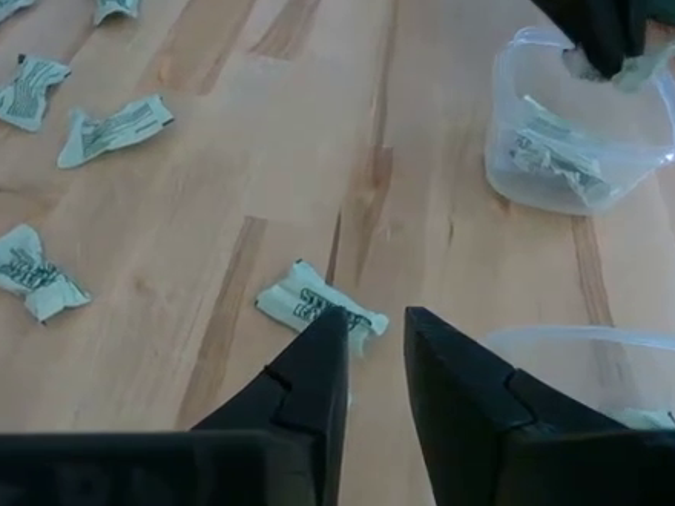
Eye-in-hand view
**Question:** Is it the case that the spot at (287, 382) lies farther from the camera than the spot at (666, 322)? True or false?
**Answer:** False

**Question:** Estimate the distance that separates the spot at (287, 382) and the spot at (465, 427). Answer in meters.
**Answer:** 0.027 m

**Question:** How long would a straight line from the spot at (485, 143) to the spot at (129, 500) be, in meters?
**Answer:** 0.276 m

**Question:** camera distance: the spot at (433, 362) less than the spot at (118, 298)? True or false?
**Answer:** True

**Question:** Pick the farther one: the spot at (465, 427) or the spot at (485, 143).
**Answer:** The spot at (485, 143)

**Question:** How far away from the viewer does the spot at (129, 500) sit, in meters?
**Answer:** 0.035 m

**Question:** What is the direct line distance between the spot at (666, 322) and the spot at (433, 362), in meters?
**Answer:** 0.197 m

